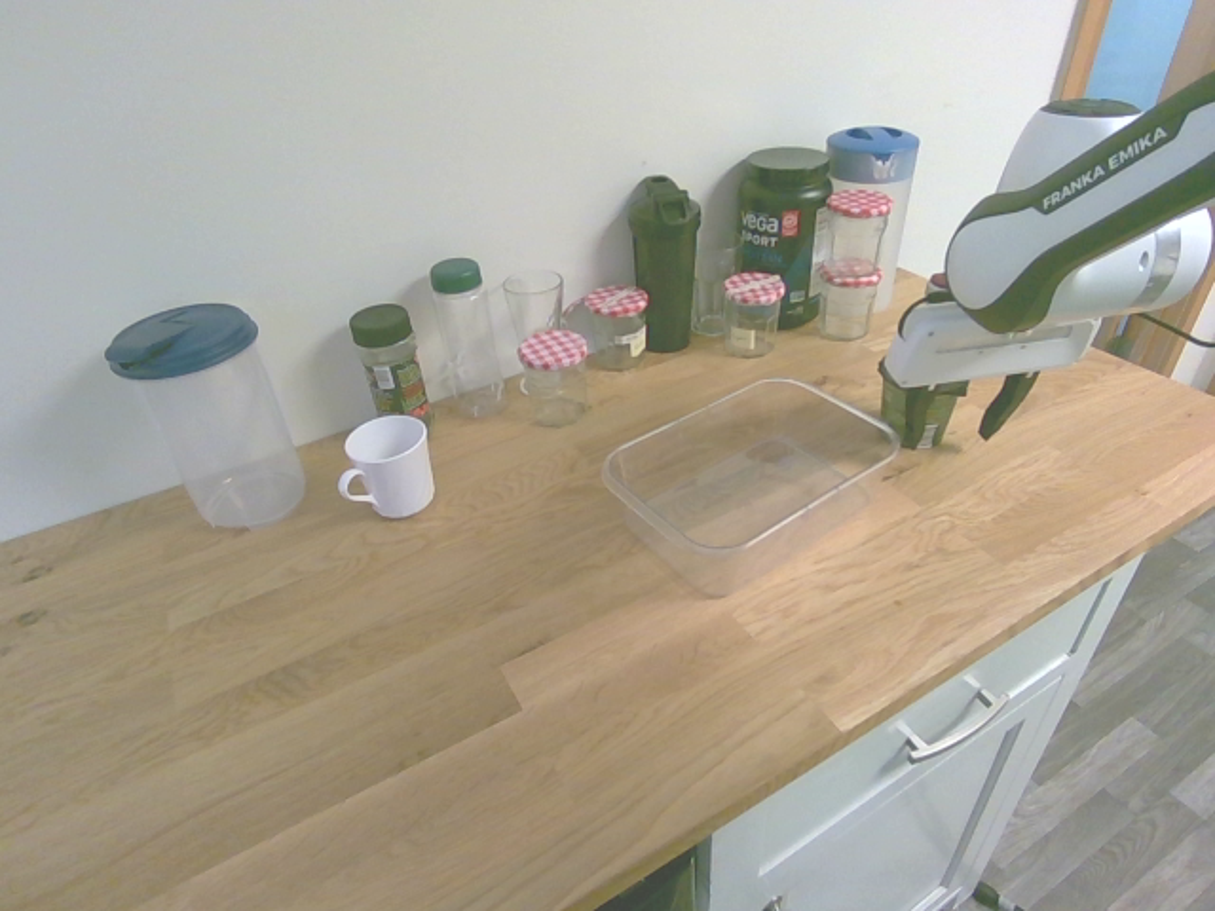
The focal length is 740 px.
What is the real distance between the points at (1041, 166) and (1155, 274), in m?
0.123
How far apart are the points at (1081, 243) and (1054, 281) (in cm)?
3.9
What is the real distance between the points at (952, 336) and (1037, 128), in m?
0.181
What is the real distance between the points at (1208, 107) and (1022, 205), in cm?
11.7
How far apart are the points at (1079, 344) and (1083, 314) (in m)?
0.214
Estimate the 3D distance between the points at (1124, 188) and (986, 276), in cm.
10.4
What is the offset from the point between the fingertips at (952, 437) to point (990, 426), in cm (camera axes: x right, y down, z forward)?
3.9, -1.2, -0.5
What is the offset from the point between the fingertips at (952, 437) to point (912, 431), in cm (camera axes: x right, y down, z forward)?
-5.0, -0.6, -1.6
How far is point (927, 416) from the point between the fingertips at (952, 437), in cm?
6.8
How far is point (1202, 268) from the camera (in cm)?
52.0
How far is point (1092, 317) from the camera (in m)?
0.544
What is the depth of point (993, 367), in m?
0.716
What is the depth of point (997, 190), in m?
0.620
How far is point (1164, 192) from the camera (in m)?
0.406
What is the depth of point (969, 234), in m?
0.535
